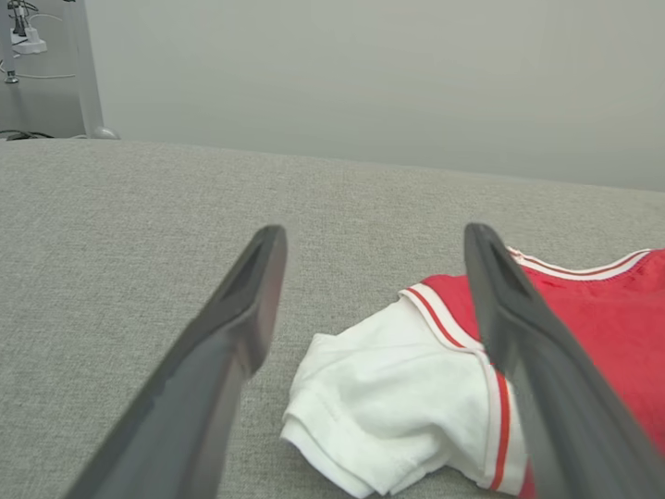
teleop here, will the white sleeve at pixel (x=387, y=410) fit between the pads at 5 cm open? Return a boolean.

False

